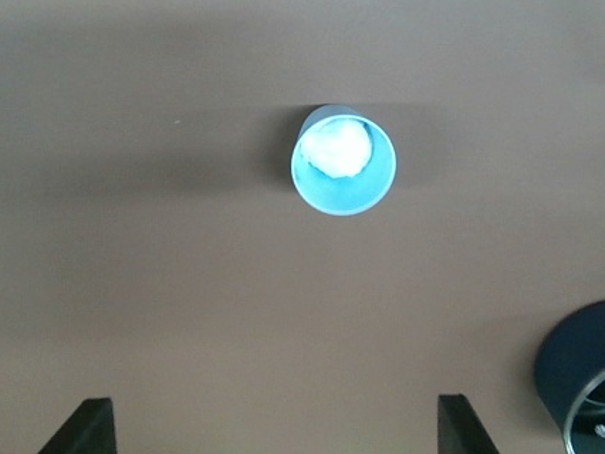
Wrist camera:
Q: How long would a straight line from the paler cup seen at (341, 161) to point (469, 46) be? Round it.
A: About 6 in.
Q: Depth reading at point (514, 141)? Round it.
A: About 19 in.
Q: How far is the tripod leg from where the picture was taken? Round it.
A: Not found.
